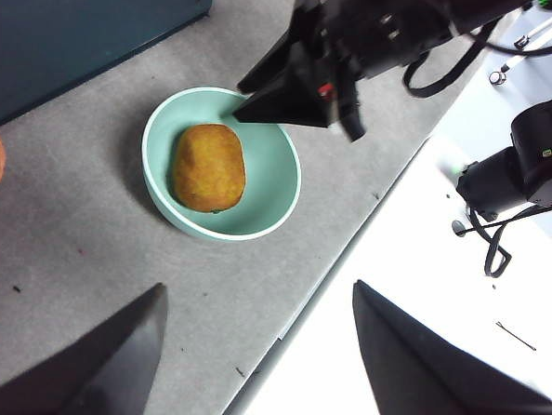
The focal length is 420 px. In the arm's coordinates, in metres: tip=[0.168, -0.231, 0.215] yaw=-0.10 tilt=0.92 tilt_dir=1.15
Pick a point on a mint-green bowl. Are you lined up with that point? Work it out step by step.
Mint-green bowl: pixel (271, 191)
Where the gripper would land if it went straight down: (151, 367)
Gap right in the image ≈ 0.073 m
Gap up in the image ≈ 0.131 m
Image right, in the arm's axes = (cos(yaw), sin(yaw)) = (cos(-0.10), sin(-0.10)) = (0.995, -0.100)
Image up, in the arm's axes = (-sin(yaw), cos(yaw)) = (0.100, 0.995)
Move = gap right × image right + gap up × image up = 0.073 × (0.995, -0.100) + 0.131 × (0.100, 0.995) = (0.086, 0.123) m
Goal = tip + move = (0.168, -0.231) + (0.086, 0.123) = (0.254, -0.108) m
Length of the move = √(0.086² + 0.123²) = 0.150 m
Lined up (within 0.02 m)? 0.150 ≥ 0.02, so no
